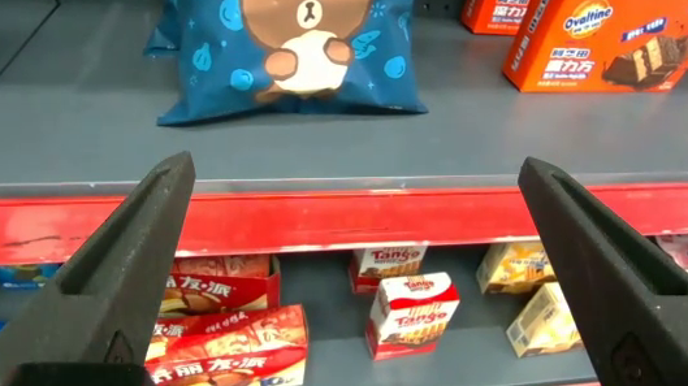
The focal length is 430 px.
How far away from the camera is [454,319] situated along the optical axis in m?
0.699

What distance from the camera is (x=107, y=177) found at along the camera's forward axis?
25.7 centimetres

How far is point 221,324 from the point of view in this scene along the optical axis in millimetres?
526

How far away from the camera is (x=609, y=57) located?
0.393 meters

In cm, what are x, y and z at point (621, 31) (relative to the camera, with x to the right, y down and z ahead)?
(24.4, -14.2, 37.7)

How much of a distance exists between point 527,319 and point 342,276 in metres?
0.286

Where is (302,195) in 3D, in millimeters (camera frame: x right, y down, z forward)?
(-27, 2, 270)

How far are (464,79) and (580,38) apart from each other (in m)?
0.101

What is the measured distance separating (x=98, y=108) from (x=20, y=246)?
0.377 feet

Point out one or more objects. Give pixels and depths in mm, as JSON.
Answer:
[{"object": "bear-printed bag", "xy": [293, 25], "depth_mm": 291}]

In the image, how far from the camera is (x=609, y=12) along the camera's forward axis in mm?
361

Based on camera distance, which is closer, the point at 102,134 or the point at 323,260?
the point at 102,134

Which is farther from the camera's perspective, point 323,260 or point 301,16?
point 323,260

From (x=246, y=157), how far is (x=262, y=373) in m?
0.374

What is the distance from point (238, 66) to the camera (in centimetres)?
28.7

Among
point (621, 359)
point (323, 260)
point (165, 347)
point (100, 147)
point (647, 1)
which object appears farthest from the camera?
point (323, 260)

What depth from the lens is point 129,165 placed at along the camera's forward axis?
26.6 cm

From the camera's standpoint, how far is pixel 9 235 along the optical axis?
0.242m
